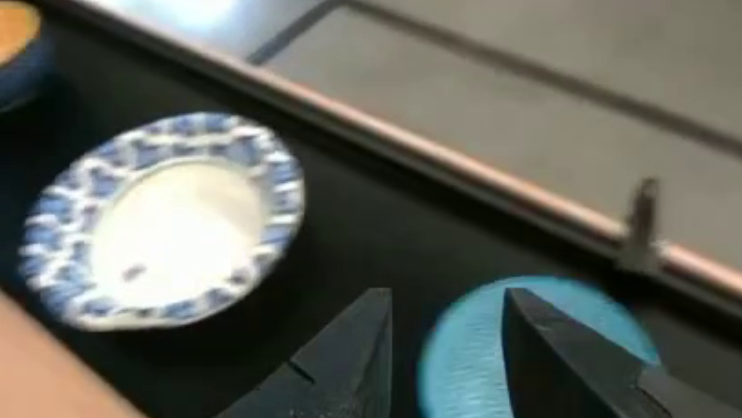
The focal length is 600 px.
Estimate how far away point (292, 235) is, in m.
0.385
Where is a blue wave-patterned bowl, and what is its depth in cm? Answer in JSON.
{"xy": [163, 222], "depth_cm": 39.0}
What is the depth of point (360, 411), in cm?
6.9
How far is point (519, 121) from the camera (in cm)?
154.1
